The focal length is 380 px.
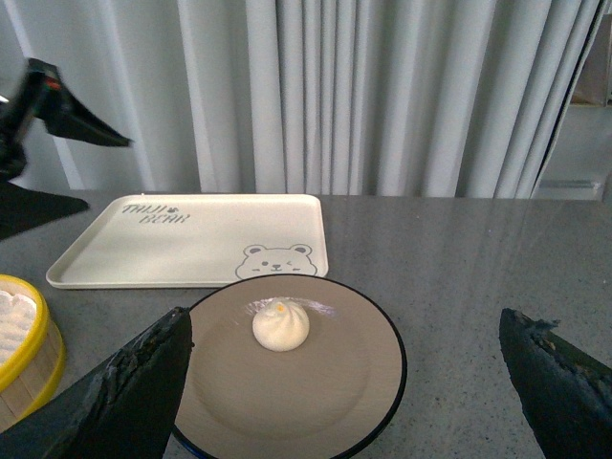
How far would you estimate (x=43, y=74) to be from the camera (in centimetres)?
29.3

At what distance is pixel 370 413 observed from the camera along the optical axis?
304 millimetres

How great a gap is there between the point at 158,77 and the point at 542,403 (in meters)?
0.723

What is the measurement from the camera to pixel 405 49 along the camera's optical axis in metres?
0.612

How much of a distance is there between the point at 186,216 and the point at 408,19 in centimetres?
48.7

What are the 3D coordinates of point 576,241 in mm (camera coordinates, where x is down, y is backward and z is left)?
(12, -614, -439)

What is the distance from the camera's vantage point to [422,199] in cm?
75.7

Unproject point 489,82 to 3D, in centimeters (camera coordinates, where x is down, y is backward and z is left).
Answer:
(-26.5, -66.0, -31.9)

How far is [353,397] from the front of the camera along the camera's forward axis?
0.332 meters

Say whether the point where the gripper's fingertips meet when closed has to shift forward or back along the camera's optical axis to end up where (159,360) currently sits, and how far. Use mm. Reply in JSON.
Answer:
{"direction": "back", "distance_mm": 19}

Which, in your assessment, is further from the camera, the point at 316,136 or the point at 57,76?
the point at 316,136

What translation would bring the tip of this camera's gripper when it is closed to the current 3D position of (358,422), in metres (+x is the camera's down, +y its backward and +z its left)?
(0.126, -0.199, -0.033)

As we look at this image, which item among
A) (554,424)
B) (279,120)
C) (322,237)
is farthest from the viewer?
(279,120)

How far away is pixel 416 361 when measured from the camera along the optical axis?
0.391 metres

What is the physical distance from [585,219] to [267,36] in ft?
2.104

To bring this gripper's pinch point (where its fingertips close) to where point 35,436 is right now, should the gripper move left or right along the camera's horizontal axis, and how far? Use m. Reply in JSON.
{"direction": "left", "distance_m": 0.049}

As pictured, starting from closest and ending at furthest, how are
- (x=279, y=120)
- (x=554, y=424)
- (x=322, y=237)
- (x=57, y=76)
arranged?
(x=554, y=424), (x=57, y=76), (x=322, y=237), (x=279, y=120)

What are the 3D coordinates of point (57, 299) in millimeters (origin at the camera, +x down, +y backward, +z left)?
(82, -472, 311)

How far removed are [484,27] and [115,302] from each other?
26.04 inches

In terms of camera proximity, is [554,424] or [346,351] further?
[346,351]

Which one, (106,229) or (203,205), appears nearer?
(106,229)

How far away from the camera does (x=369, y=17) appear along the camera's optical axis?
58.5cm

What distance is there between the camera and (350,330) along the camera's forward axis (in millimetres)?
396

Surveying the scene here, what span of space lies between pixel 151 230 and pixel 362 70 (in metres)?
0.438

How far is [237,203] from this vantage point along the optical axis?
2.371ft

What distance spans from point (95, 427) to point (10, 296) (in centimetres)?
44.5

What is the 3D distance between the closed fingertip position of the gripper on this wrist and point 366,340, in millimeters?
294
